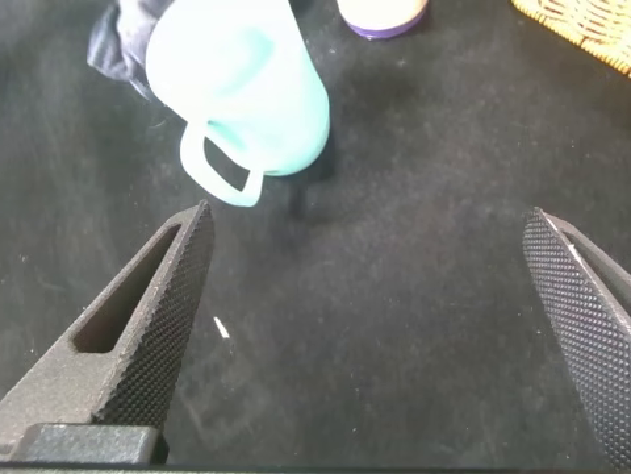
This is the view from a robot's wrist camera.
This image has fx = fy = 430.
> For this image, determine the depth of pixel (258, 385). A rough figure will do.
roughly 0.25 m
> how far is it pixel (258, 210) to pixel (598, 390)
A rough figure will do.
roughly 0.23 m
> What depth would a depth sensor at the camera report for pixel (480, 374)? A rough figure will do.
roughly 0.21 m
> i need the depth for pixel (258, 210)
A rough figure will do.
roughly 0.28 m
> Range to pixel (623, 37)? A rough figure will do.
roughly 0.22 m
